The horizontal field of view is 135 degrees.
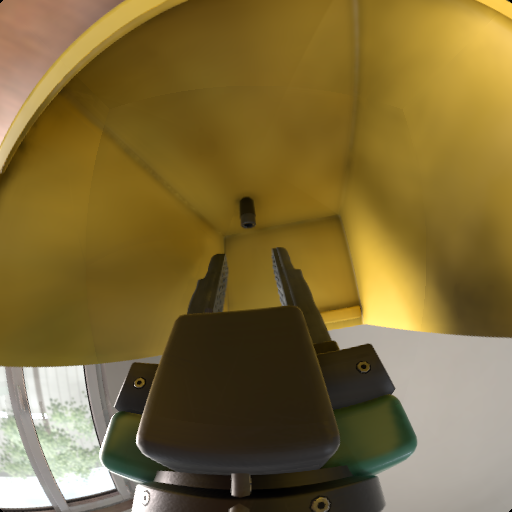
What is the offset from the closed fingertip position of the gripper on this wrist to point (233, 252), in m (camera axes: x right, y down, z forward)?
(-0.021, -0.007, 0.081)

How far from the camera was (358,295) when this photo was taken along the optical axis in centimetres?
20.2

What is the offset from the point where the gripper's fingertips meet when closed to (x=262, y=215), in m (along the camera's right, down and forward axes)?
(0.011, -0.044, 0.048)

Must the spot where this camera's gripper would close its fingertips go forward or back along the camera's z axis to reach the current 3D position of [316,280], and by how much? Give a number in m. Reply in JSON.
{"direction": "forward", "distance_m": 0.049}

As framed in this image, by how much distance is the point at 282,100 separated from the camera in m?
0.092

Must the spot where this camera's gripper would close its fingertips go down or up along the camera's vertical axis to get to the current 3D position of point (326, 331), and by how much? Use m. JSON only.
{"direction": "down", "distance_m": 0.027}

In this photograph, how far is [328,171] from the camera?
153 mm

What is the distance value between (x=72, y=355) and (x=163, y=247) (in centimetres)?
9.4

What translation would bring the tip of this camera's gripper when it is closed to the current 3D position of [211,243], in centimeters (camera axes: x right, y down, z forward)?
(-4.1, -1.6, 5.2)

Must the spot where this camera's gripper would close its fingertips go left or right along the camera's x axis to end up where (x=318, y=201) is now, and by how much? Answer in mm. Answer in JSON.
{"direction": "right", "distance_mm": 65}

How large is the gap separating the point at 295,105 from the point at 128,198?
0.354 feet

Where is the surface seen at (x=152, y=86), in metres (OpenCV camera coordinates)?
(-0.049, -0.080, 0.072)

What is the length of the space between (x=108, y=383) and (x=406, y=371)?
1.418 meters

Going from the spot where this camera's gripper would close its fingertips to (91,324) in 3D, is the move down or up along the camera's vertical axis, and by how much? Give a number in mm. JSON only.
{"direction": "down", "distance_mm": 27}

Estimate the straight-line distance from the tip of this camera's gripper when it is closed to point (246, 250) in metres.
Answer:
0.079

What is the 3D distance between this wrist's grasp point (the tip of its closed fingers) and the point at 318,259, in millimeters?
89

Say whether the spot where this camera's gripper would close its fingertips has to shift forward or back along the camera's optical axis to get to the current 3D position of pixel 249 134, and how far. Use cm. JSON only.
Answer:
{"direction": "back", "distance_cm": 5.4}

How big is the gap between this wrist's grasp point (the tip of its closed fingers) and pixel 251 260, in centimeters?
7.3

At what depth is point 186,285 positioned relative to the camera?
0.163m

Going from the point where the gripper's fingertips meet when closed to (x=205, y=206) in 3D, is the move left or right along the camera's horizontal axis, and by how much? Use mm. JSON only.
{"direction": "left", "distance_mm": 40}
